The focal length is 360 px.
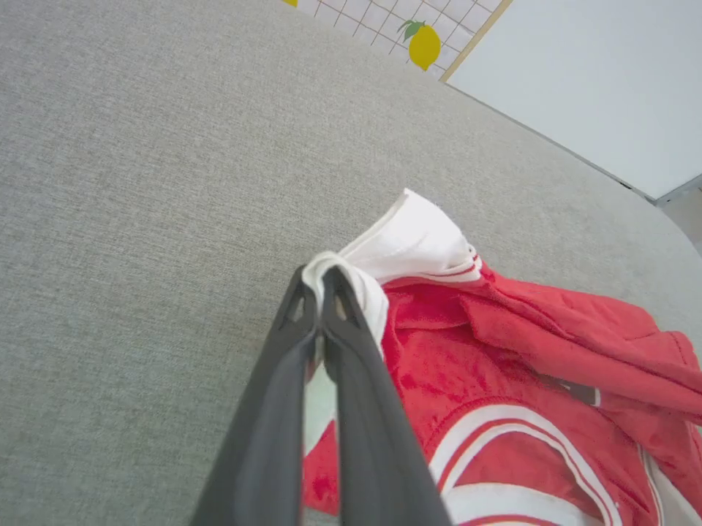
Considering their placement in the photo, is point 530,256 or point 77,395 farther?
point 530,256

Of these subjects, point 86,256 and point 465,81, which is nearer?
point 86,256

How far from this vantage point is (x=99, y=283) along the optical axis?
0.14 metres

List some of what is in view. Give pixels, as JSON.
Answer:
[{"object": "garment", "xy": [415, 241]}]

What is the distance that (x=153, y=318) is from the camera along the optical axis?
0.15 metres

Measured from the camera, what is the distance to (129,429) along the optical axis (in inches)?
5.21

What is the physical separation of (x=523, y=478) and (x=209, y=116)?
0.914ft

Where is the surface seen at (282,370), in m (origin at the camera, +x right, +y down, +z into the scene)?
(-0.013, 0.021, 0.068)

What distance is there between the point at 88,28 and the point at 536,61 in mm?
1197

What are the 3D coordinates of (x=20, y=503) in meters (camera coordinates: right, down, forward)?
(-0.117, 0.087, 0.109)

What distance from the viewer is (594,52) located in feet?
3.40

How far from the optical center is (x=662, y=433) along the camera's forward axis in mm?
258

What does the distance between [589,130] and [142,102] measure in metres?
1.47

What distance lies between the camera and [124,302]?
5.72 inches

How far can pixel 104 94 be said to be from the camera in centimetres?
17.8

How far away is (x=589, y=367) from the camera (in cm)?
22.9

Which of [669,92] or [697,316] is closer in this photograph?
[697,316]

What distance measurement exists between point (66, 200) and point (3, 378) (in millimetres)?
80
